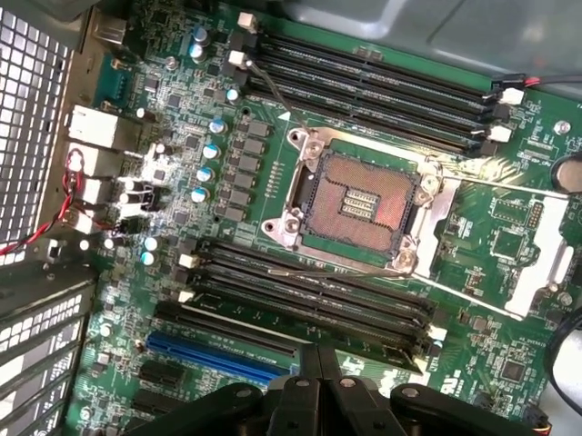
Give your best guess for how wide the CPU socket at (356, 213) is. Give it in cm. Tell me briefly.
About 8.6 cm, judging by the image.

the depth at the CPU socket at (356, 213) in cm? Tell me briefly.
Close to 21.4 cm.

